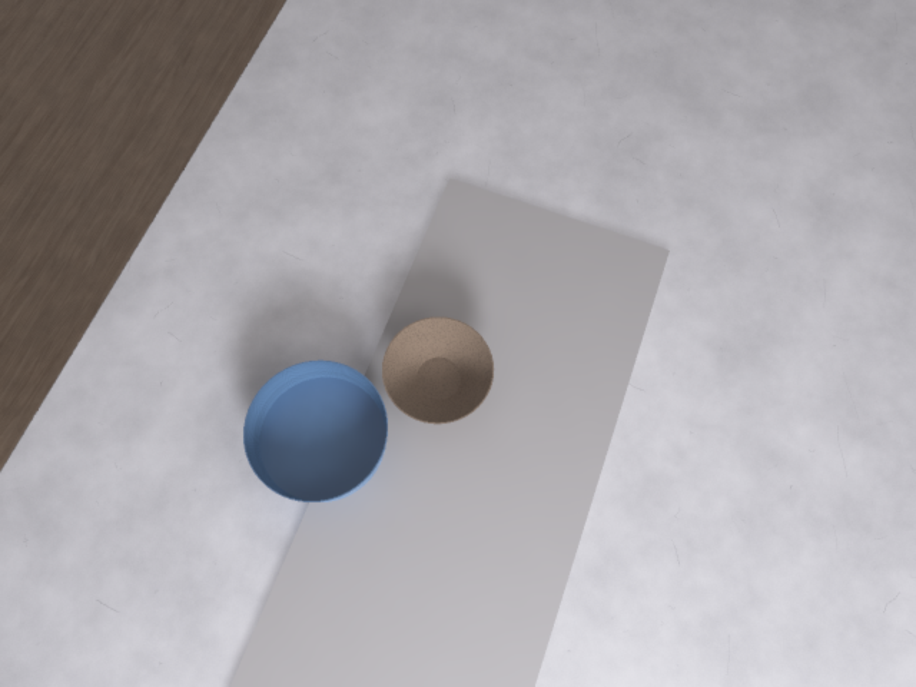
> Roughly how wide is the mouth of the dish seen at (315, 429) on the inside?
11.3 cm
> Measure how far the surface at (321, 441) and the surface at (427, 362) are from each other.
11.2 cm
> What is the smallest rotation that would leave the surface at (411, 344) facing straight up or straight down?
46 degrees
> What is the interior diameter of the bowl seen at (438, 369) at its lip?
9.1 cm
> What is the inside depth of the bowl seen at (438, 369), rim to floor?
2.7 cm
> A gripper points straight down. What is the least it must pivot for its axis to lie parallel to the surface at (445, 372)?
90 degrees
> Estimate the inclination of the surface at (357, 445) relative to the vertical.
90 degrees
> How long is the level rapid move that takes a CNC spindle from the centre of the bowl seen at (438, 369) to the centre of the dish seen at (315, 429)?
11.0 cm
